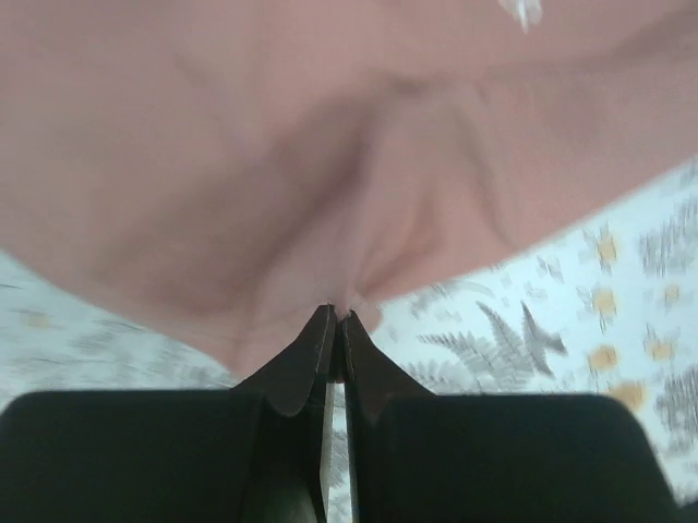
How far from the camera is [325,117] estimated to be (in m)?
0.229

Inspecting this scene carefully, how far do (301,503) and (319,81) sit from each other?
20.8 centimetres

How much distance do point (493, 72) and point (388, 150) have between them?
6.7cm

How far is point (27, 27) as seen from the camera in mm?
215

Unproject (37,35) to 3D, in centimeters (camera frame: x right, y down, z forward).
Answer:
(-15.5, -11.8, 21.7)

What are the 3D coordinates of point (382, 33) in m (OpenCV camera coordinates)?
(0.021, -0.118, 0.215)

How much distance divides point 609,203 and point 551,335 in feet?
0.291

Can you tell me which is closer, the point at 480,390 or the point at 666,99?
the point at 666,99

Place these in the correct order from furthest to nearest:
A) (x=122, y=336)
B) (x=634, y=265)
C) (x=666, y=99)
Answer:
(x=122, y=336)
(x=634, y=265)
(x=666, y=99)

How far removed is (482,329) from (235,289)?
0.522 ft

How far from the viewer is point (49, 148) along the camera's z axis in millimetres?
236

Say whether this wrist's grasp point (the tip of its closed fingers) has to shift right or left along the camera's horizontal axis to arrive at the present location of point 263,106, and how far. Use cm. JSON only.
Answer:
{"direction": "left", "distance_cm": 4.0}

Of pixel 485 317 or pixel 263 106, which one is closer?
pixel 263 106

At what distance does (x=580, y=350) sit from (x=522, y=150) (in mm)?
140

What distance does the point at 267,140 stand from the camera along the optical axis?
234mm

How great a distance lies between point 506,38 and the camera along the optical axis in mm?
215

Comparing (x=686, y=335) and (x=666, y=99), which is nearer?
(x=666, y=99)

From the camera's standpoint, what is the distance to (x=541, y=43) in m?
0.216

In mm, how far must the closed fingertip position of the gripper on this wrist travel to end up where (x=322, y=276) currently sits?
105

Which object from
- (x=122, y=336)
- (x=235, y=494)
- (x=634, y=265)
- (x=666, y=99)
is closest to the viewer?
(x=235, y=494)

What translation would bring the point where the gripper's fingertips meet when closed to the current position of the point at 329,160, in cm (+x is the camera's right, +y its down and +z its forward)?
(-0.4, -7.6, 8.8)

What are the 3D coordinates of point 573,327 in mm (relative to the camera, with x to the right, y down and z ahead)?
(150, 40, 273)

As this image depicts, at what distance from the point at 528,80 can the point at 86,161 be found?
245 mm

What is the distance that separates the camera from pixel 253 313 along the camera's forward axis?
270 millimetres

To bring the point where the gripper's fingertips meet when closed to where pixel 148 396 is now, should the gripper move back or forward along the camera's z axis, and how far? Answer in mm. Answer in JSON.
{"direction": "back", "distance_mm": 116}

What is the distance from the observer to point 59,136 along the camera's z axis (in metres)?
0.234

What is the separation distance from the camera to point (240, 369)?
11.16 inches
